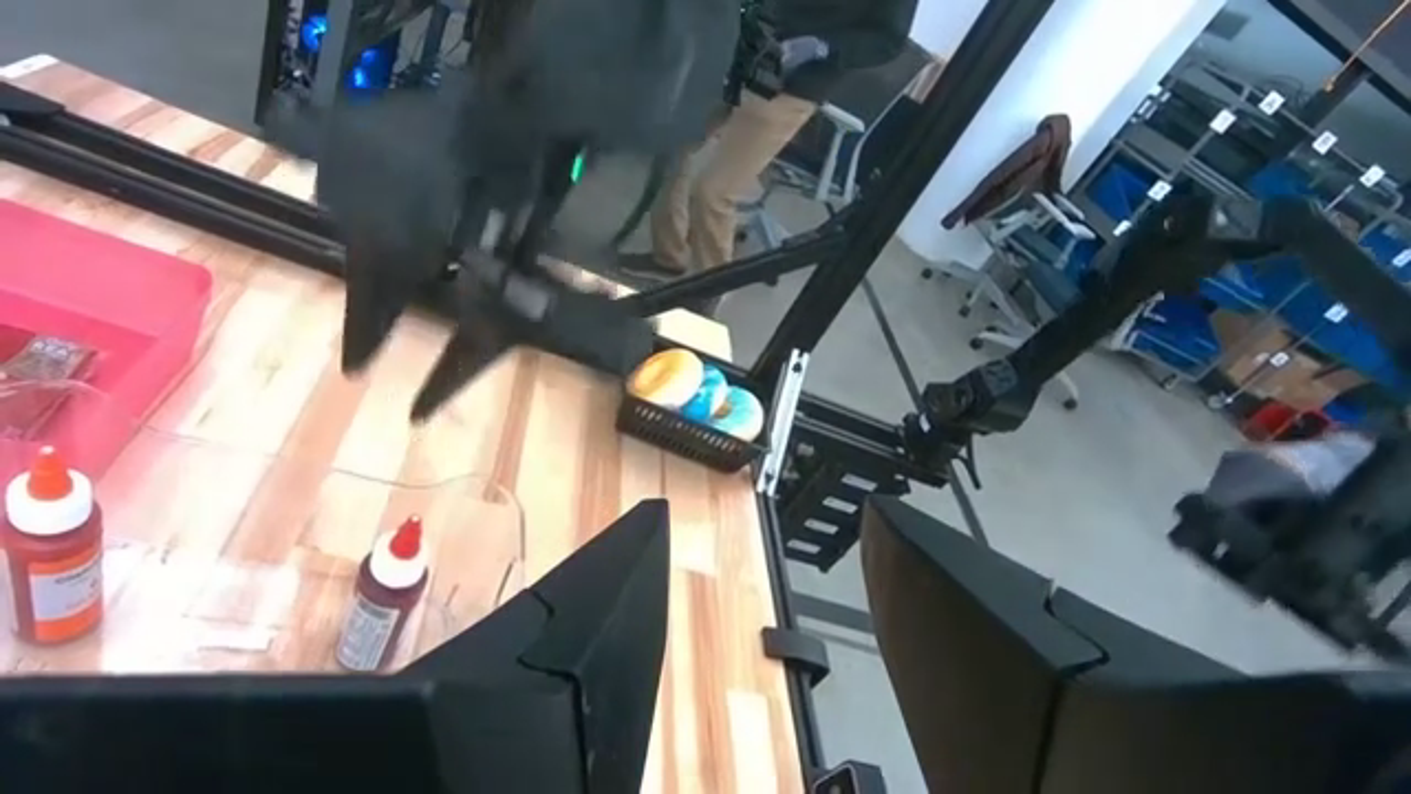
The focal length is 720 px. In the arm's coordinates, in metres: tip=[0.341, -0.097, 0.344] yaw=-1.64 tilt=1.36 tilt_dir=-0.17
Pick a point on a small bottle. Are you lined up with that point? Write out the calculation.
Small bottle: pixel (393, 574)
Spot straight below the gripper: below the image
Offset right in the image ≈ -0.067 m
Offset up in the image ≈ 0.176 m
Image right, in the arm's axes = (cos(yaw), sin(yaw)) = (cos(-1.64), sin(-1.64)) = (-0.069, -0.998)
Image up, in the arm's axes = (-sin(yaw), cos(yaw)) = (0.998, -0.069)
Move = offset right · image right + offset up · image up = -0.067 · (-0.069, -0.998) + 0.176 · (0.998, -0.069) = (0.180, 0.055) m
Target = tip + move = (0.341, -0.097) + (0.180, 0.055) = (0.521, -0.042) m
Length of the move = √(0.180² + 0.055²) = 0.188 m
Lined up (within 0.02 m)? 0.188 ≥ 0.02, so no
